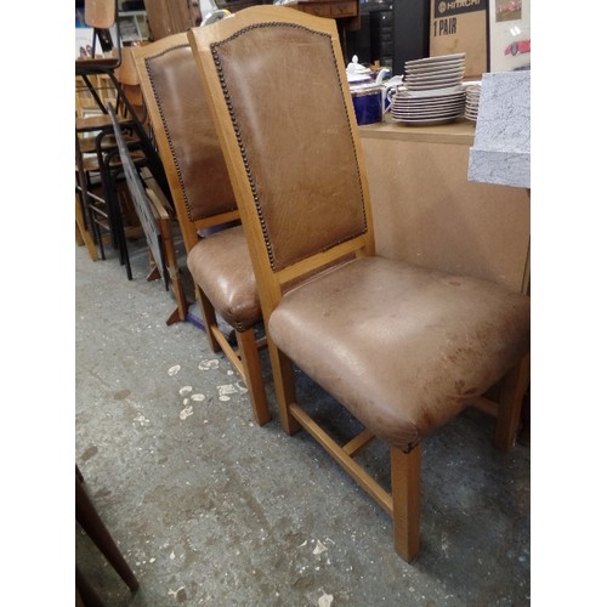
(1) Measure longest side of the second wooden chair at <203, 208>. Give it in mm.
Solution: about 1121 mm
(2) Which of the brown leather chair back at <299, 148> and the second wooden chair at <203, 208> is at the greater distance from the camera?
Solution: the second wooden chair
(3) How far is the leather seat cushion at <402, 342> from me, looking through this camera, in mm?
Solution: about 1018 mm
